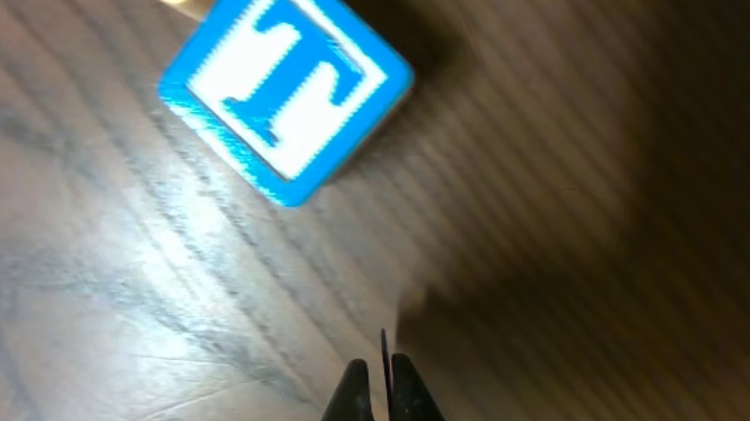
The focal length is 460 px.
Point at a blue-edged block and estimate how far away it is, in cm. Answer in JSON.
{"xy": [287, 80], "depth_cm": 7.0}
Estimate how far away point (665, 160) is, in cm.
9.6
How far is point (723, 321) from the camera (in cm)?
10.2
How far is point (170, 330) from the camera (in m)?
0.114
